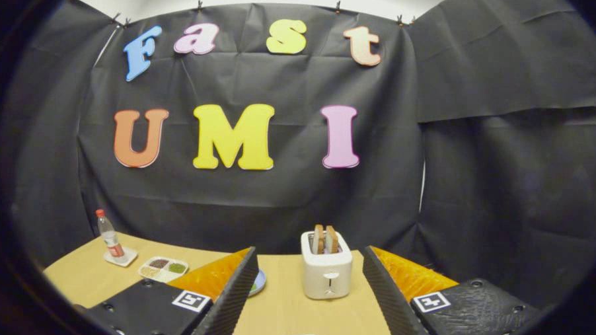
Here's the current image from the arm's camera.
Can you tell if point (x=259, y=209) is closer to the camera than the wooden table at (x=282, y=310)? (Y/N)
N
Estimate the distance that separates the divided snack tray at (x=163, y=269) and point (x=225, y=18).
Around 132.7 centimeters, point to point.
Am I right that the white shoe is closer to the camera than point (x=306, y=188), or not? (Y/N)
I can't tell, because I don't see any white shoe.
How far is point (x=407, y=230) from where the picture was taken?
It's about 88.2 centimeters away.
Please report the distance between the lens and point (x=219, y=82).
83.3 centimeters, roughly.
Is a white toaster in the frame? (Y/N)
Y
